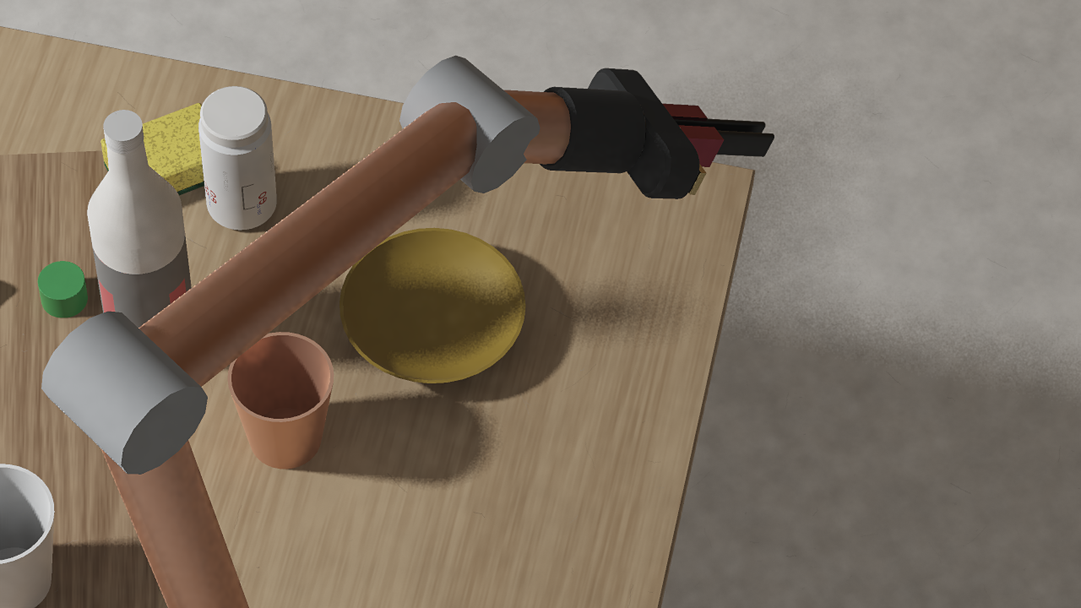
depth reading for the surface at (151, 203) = 2.46 metres.
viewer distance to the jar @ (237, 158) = 2.62 metres.
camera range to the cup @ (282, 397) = 2.61 metres.
